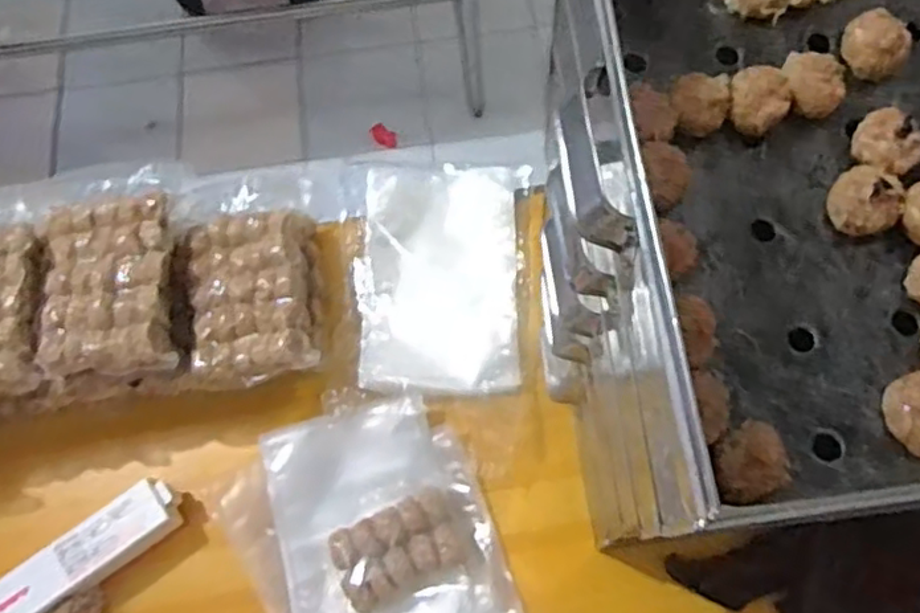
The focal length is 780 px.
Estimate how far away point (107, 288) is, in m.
0.772
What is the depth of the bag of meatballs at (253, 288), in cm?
85.1
